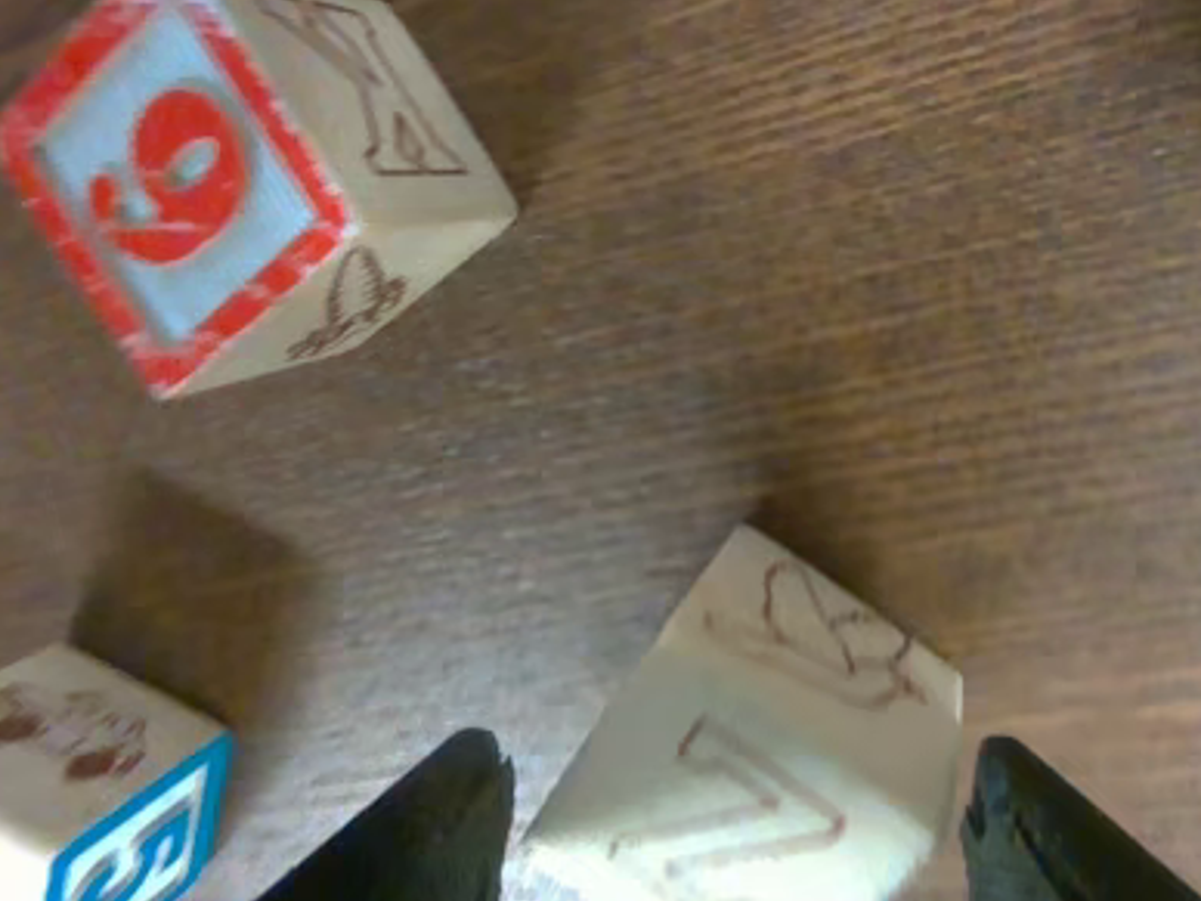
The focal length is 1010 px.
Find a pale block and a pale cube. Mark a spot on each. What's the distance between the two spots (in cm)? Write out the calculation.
Pale block: at (744, 822), depth: about 9.0 cm
Pale cube: at (239, 153), depth: about 8.7 cm
Difference in the image plane: about 7.4 cm
Depth difference = 9.0 - 8.7 = 0.3 cm
Straight-line distance = sqrt(difference in the image plane^2 + depth difference^2) = sqrt(7.4^2 + 0.3^2) = 7.4 cm
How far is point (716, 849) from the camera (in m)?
0.091
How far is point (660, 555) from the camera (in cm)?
12.1
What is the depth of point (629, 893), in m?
0.095
